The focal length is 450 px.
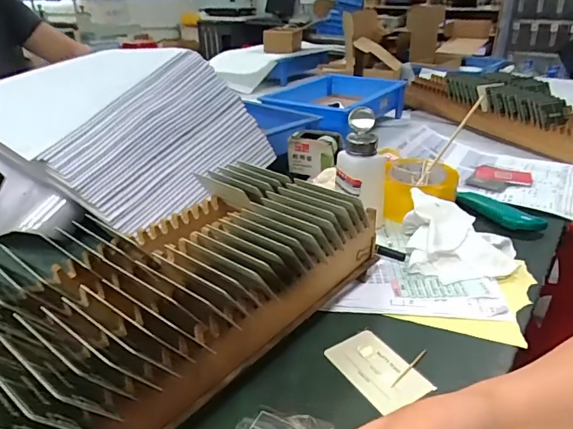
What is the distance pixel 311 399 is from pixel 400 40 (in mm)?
1383

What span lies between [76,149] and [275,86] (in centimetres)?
84.7

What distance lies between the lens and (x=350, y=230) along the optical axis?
448 mm

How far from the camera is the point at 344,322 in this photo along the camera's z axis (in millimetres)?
440

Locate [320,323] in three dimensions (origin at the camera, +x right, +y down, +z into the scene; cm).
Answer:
(3.3, 10.6, 43.7)

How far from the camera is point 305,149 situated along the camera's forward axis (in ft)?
2.279

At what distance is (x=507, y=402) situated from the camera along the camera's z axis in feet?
0.873

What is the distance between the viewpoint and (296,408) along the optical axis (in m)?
0.352

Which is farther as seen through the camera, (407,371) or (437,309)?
(437,309)

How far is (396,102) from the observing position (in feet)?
3.255

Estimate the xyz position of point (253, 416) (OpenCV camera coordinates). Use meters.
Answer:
(-0.025, 0.155, 0.345)

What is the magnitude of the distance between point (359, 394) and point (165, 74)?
0.455 meters

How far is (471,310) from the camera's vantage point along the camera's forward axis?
0.446m

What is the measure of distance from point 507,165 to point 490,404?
598 millimetres

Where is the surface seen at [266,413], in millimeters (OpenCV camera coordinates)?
(-15, 153, 345)

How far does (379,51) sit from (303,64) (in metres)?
0.253

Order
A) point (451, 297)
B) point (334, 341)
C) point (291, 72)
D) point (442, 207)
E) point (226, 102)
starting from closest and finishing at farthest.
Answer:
point (334, 341) → point (451, 297) → point (442, 207) → point (226, 102) → point (291, 72)

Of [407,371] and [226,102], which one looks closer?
[407,371]

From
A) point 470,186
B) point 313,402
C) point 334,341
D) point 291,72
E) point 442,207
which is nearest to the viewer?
point 313,402

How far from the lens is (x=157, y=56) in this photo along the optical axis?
0.672m

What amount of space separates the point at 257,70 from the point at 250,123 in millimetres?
603

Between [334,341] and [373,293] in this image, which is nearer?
[334,341]

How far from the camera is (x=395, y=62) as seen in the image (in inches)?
48.67
